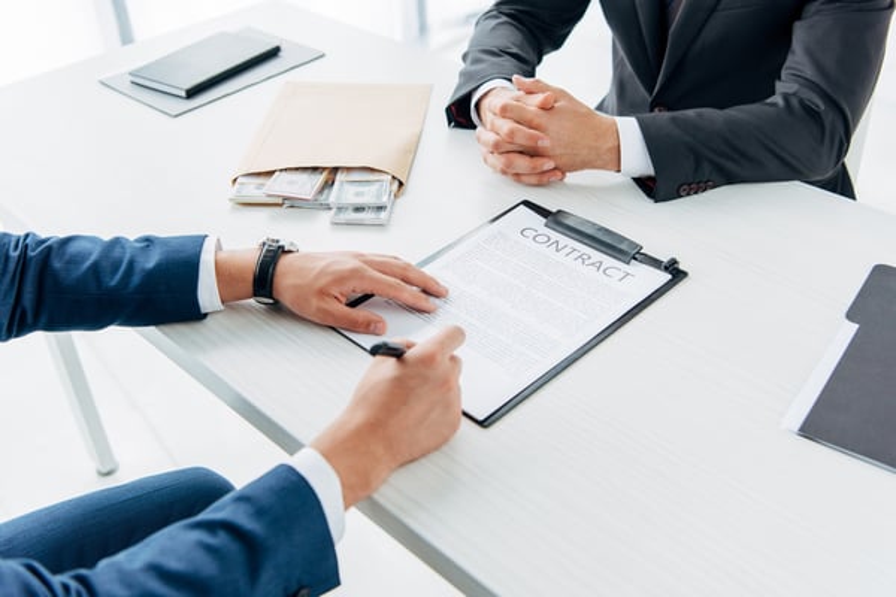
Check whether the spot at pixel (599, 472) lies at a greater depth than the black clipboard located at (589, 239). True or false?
False

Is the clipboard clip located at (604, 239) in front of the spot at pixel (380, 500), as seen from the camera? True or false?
False

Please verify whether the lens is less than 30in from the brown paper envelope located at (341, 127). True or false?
False

